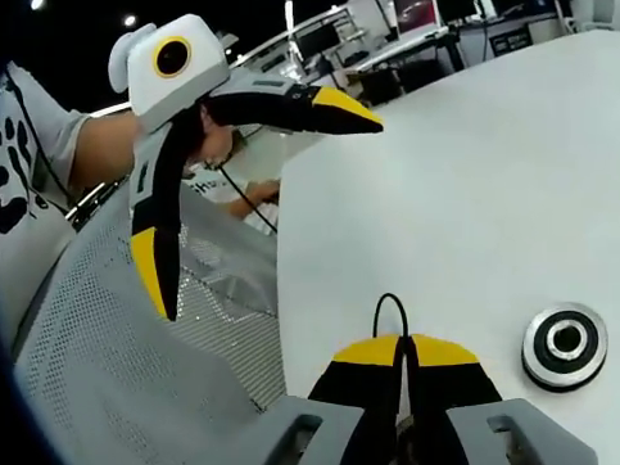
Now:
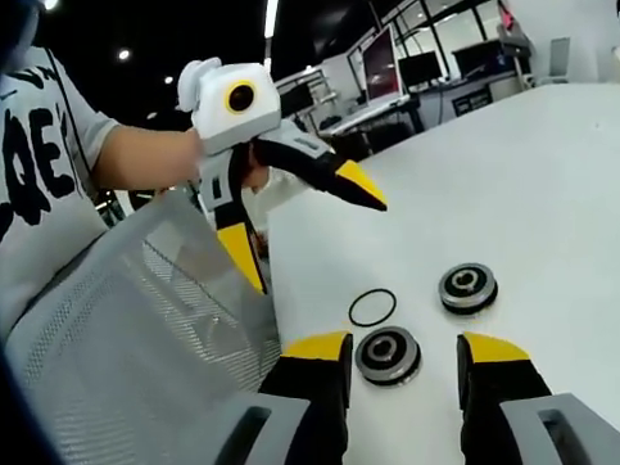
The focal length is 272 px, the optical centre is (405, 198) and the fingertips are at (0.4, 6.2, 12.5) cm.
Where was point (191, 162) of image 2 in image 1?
[135, 145]
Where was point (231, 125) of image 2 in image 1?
[167, 92]
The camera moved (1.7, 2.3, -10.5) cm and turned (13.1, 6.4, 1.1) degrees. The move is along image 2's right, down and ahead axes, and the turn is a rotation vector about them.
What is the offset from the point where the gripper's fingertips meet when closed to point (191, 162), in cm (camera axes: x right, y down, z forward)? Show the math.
Match in image 1: (135, 145)
Lens distortion: too large to triangulate
Estimated depth: about 19.4 cm
Right of the camera: about -19.9 cm
Down from the camera: about -3.3 cm
Offset = (right, down, depth) - fingertips = (-19.9, -3.3, 19.4) - (0.4, 6.2, 12.5) = (-20.3, -9.5, 6.9) cm
If I closed now, would that point be between the fingertips? no
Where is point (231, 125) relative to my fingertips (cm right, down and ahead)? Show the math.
Match in image 1: (167, 92)
Lens distortion: too large to triangulate
Estimated depth: about 17.6 cm
Right of the camera: about -13.7 cm
Down from the camera: about -5.7 cm
Offset = (right, down, depth) - fingertips = (-13.7, -5.7, 17.6) - (0.4, 6.2, 12.5) = (-14.1, -11.9, 5.1) cm
If I closed now, would that point be between the fingertips? no
